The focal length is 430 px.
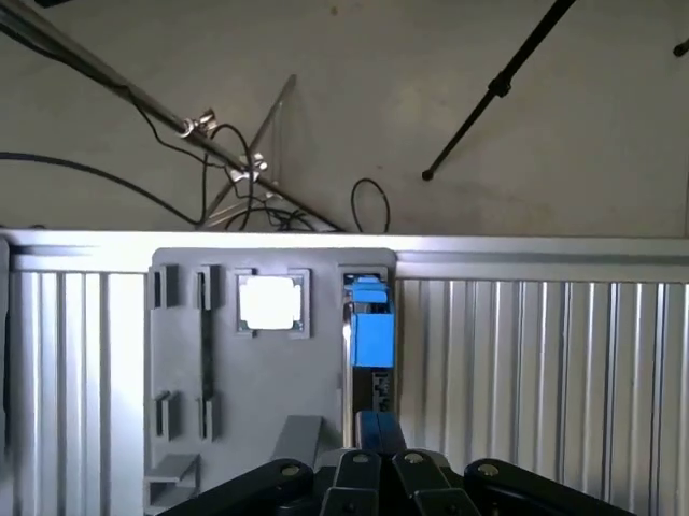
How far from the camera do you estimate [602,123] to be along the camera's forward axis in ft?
3.795

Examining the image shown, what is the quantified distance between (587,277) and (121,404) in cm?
41.8

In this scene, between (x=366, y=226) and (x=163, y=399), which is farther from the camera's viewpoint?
(x=366, y=226)

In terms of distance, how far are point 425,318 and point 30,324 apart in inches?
13.68

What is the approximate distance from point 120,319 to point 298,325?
16.1 centimetres

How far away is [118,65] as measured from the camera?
119.8 centimetres

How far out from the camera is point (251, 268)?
35.3cm

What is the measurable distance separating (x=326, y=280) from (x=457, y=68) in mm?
1042

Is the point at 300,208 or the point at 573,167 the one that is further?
the point at 573,167

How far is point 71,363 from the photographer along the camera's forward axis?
0.371 metres

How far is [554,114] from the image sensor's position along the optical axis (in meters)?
1.161

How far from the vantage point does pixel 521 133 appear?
1.164 m

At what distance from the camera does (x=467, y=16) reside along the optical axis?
1169 mm

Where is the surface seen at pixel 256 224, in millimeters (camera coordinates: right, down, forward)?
(-235, -105, 1148)

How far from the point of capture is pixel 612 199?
115.8 centimetres

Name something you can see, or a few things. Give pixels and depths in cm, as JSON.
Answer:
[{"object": "square processor chip", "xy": [269, 302], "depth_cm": 34.1}, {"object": "disk", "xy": [371, 337], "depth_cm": 20.3}]

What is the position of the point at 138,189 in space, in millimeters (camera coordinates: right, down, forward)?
(-582, -208, 1194)

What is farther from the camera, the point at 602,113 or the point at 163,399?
the point at 602,113
